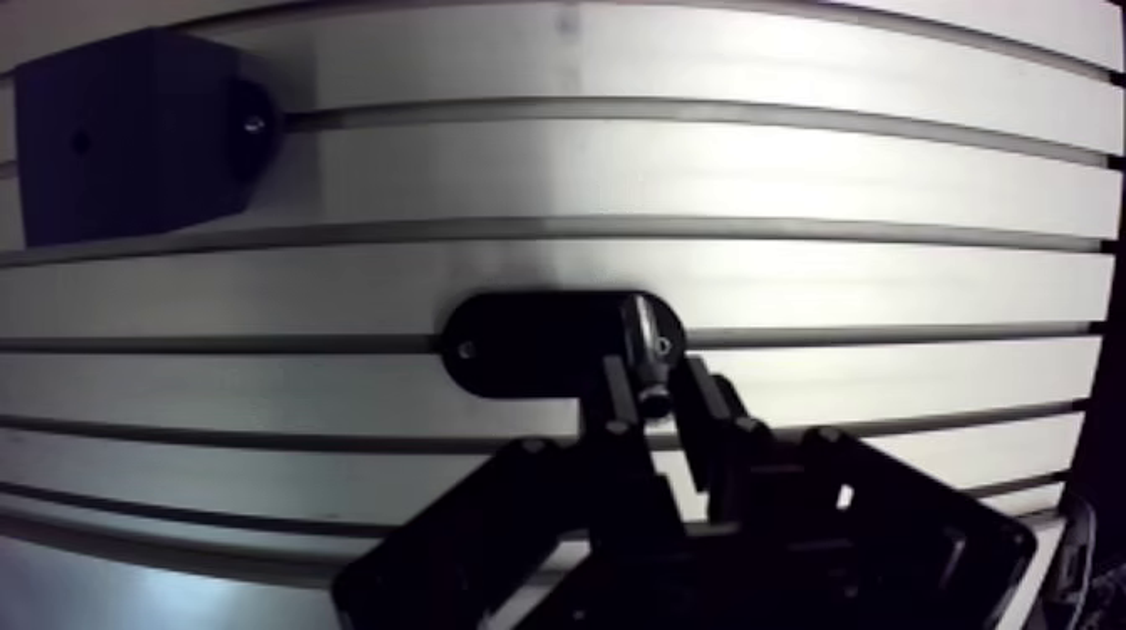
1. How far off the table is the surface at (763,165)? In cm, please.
about 0.0 cm
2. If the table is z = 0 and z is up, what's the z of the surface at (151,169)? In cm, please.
about 7.1 cm
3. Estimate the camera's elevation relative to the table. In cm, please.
about 26.7 cm
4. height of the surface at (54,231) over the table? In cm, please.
about 7.1 cm
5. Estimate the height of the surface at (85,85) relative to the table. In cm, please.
about 7.0 cm
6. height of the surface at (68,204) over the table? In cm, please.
about 7.1 cm
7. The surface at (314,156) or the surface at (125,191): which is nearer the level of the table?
the surface at (314,156)
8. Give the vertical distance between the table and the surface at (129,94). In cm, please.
about 7.0 cm
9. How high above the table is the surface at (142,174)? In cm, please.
about 7.1 cm
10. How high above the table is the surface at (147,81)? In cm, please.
about 7.0 cm
